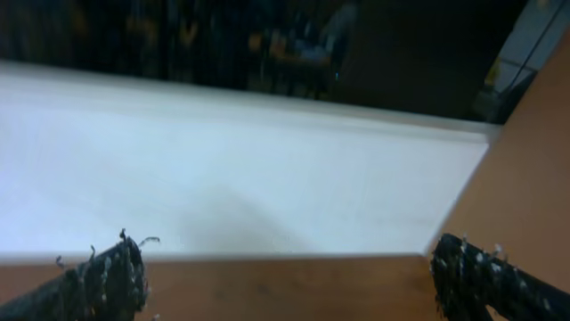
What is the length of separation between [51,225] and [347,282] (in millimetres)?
629

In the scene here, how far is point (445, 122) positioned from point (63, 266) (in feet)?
2.739

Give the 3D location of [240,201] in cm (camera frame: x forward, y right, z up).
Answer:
(59.4, -8.7, -8.7)

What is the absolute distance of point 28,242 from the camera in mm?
551

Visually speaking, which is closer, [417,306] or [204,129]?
[204,129]

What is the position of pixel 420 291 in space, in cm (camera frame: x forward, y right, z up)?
(69.2, 33.4, -31.8)

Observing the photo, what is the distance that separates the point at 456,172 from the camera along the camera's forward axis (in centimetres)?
65.4

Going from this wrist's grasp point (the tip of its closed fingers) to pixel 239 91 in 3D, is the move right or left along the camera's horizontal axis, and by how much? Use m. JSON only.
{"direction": "left", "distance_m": 0.075}

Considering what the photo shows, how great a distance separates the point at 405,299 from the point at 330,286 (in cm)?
17.8

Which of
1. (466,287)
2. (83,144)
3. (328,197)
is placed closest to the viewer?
(466,287)

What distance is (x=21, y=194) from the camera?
498mm

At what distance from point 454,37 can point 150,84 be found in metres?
0.521

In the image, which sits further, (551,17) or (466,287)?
(551,17)

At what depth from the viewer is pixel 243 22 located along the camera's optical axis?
458 mm

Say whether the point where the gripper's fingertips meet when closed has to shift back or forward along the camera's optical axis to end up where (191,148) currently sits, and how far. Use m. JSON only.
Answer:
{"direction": "forward", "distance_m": 0.416}

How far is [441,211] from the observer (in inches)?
28.42

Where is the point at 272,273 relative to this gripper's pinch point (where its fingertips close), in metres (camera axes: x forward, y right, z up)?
(0.570, -0.021, -0.228)

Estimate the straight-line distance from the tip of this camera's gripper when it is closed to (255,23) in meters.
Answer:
0.445

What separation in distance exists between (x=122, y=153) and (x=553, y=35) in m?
0.749

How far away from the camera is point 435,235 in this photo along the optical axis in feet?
2.496

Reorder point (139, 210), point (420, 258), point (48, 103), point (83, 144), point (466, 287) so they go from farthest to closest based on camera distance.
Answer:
point (420, 258)
point (139, 210)
point (83, 144)
point (48, 103)
point (466, 287)

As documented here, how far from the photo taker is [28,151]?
463mm

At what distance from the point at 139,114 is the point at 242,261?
0.402 meters

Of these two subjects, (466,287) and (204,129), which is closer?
(466,287)

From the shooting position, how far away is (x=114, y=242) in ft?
1.940

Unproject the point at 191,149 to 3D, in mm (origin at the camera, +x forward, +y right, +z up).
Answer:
(512, -162, 18)

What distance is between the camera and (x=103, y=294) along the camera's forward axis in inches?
2.87
